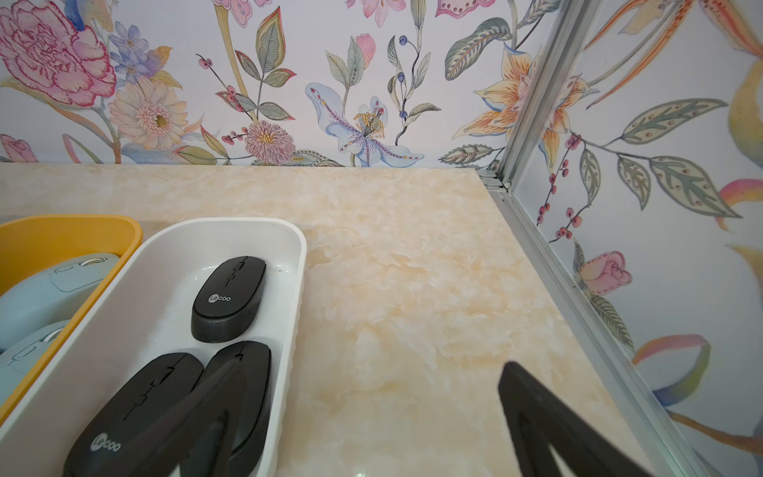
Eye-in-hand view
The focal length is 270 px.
To line the gripper up with the black mouse at pixel [226, 303], it needs to move 6 in left.
The white rectangular plastic bin at pixel [136, 323] lies roughly 11 in from the fingertips.
Along the camera's viewing axis, the black mouse at pixel [226, 303] is 10 in out.
